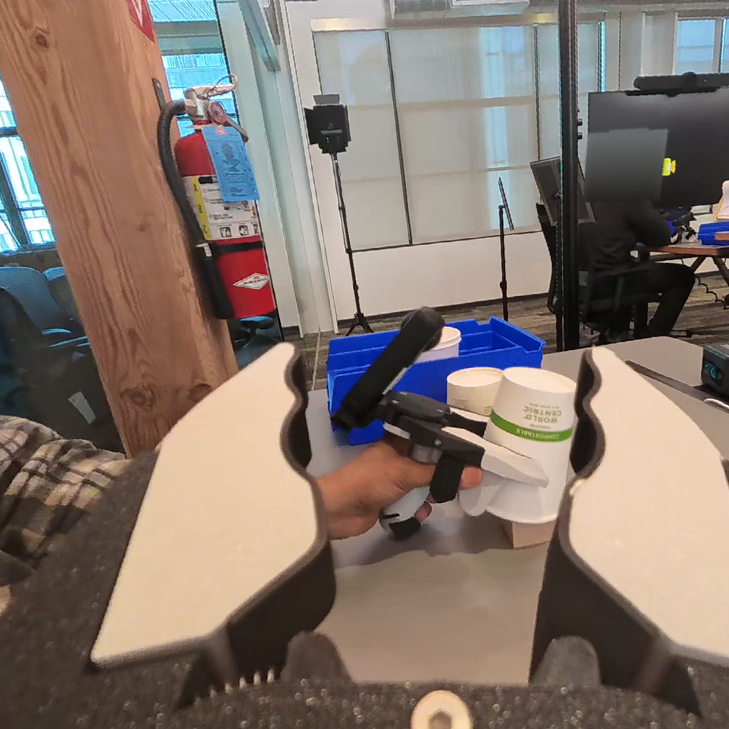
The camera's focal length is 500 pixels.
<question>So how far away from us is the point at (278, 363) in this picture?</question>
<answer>11.9 cm</answer>
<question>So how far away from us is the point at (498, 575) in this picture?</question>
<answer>37.4 cm</answer>
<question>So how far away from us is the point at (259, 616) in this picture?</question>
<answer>6.6 cm</answer>
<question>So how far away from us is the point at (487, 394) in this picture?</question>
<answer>48.5 cm</answer>
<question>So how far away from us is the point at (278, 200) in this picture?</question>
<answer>495.0 cm</answer>
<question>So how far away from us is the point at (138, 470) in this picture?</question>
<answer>9.1 cm</answer>
